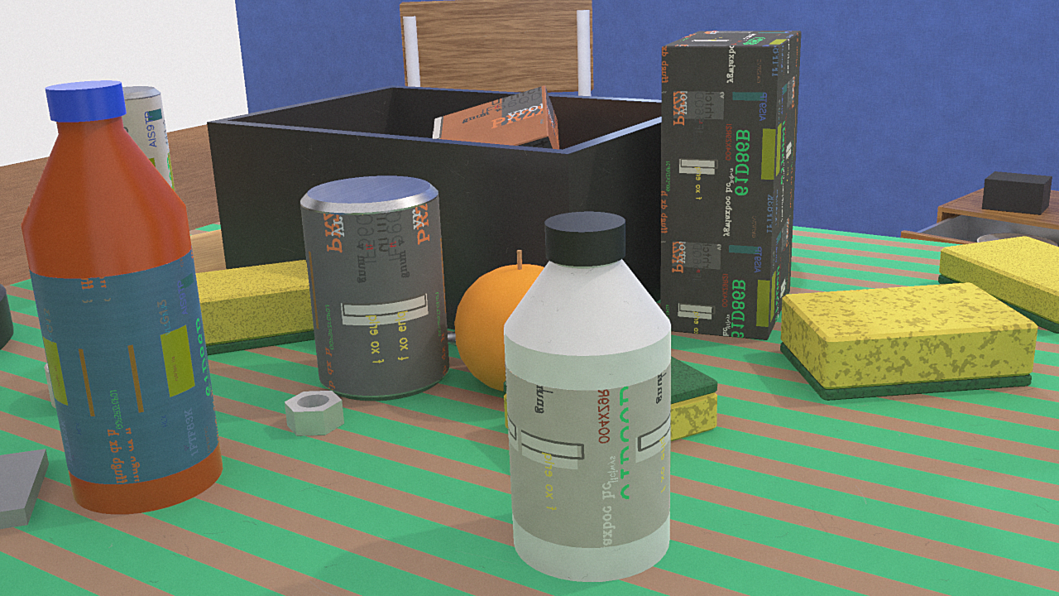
Input: The can at [376, 285] is how far from the camera?
Output: About 56 cm from the camera.
Input: Depth check: is the surface at [869, 192] in front of the surface at [1003, 350] from the camera's point of view? (Y/N)
Output: N
Input: If I'm looking through this camera, how far away is the sponge at [906, 341]?
Output: The camera is 55 cm from the sponge at [906, 341].
